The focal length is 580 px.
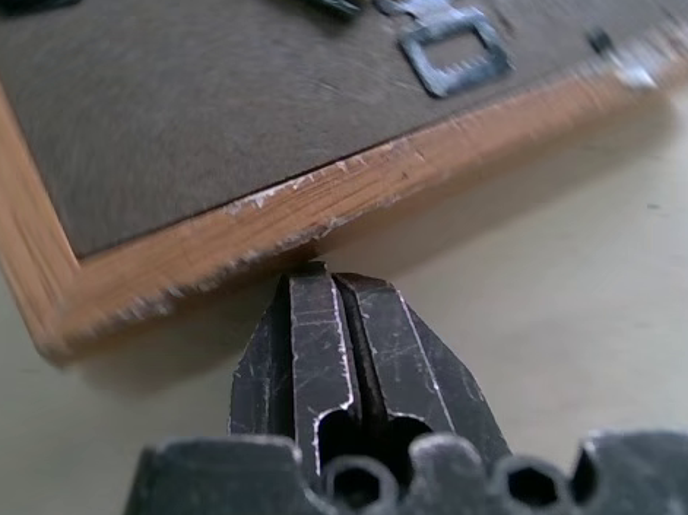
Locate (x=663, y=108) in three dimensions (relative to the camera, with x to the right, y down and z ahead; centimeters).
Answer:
(8.0, -3.8, 15.4)

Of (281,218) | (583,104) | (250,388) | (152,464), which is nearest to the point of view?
(152,464)

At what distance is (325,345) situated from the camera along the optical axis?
7.2 cm

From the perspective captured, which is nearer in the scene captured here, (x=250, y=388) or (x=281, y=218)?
(x=250, y=388)

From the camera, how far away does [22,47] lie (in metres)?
0.088

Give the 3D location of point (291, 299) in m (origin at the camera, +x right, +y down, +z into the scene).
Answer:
(-0.008, 0.006, 0.085)

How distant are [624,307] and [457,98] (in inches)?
2.33

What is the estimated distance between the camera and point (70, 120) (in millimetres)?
87

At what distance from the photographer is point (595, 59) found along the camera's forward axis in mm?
121

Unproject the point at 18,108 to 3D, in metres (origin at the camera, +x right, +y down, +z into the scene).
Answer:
(-0.050, -0.023, 0.085)

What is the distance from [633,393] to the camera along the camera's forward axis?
0.121m

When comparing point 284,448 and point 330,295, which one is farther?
point 330,295

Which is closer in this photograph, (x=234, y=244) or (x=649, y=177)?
(x=234, y=244)

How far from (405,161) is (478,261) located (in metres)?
0.034

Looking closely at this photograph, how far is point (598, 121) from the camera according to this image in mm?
119

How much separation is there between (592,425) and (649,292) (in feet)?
0.113

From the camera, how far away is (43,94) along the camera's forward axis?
87mm

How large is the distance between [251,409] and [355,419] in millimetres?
12

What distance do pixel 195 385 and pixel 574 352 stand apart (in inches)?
3.00

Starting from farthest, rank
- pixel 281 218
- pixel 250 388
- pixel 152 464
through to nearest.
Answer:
pixel 281 218
pixel 250 388
pixel 152 464

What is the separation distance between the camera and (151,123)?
9.1 centimetres

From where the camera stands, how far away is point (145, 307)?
8.4 centimetres
